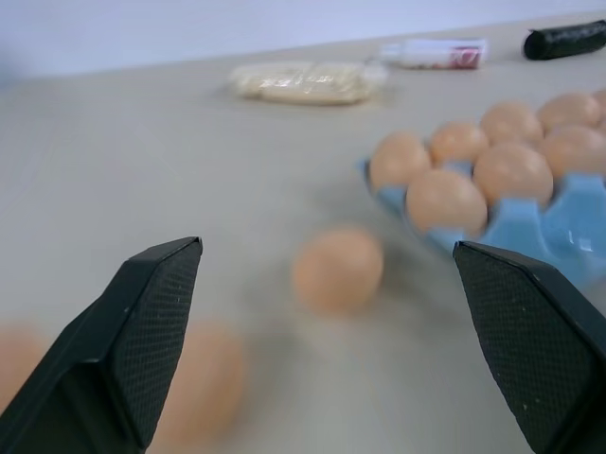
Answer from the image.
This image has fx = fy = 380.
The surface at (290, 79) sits 18.0 in from the camera.
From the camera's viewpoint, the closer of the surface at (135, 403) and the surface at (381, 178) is the surface at (135, 403).
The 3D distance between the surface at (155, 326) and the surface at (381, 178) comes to 7.2 in.
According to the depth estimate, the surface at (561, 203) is 7.7 in from the camera.
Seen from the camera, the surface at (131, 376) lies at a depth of 2.4 in.
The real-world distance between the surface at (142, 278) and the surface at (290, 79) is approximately 17.1 in.
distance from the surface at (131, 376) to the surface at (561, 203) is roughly 8.5 in
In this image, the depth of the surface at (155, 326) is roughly 2.8 in.
